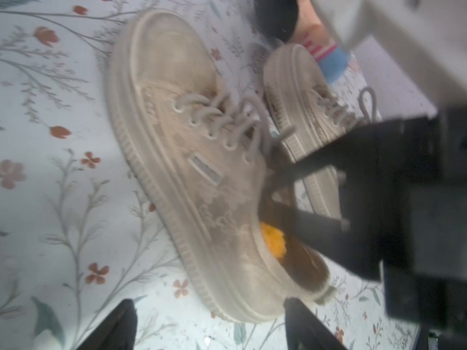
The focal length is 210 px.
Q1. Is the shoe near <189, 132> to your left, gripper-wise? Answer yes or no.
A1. yes

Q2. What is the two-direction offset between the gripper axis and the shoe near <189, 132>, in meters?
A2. Shift 0.018 meters to the left and 0.055 meters up.

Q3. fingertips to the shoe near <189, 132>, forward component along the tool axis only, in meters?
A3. The shoe near <189, 132>: 0.082 meters.

